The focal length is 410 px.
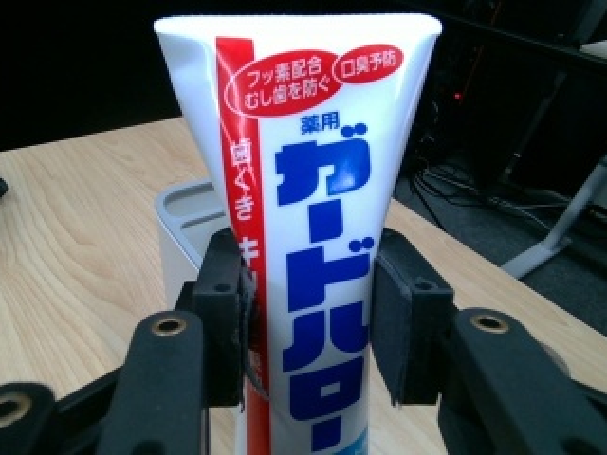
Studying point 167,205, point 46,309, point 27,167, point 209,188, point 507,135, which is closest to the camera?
point 167,205

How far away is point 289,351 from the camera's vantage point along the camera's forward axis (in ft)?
0.29

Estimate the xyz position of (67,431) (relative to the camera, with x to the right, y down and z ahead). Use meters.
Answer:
(-0.035, 0.030, 0.057)

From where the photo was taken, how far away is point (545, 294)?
1.51m

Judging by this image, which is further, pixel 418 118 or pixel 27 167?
pixel 418 118

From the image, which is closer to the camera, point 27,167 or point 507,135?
point 27,167

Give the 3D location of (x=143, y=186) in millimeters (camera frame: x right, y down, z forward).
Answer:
(-190, -49, 474)

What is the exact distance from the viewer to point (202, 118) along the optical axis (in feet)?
0.24

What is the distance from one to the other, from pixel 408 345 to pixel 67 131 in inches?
30.53

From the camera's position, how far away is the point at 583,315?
1.47 m

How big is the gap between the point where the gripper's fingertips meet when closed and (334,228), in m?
0.03

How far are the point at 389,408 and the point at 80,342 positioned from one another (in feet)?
0.79

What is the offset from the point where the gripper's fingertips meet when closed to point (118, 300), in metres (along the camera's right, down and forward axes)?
(-0.158, 0.054, 0.228)

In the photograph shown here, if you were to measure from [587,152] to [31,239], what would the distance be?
213.8 centimetres

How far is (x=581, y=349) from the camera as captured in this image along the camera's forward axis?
391 millimetres

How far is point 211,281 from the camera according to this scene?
74mm

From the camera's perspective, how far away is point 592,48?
3.191 feet

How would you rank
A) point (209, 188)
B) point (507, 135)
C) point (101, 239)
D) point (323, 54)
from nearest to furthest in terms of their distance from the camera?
point (323, 54) < point (209, 188) < point (101, 239) < point (507, 135)

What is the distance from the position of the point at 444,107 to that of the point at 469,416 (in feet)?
7.04

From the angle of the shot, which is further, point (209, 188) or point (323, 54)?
point (209, 188)

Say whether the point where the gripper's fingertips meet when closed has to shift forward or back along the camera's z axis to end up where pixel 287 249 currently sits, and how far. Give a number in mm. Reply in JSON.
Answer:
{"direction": "back", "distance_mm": 32}

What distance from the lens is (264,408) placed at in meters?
0.09

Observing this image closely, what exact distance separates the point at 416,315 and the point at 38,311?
13.49 inches

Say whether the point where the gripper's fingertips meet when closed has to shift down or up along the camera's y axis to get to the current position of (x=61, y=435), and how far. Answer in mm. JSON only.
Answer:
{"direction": "down", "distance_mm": 21}

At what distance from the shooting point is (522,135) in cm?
183.7

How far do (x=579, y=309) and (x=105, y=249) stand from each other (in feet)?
5.27

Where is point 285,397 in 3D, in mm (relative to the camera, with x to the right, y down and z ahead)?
(-4, 38, 92)
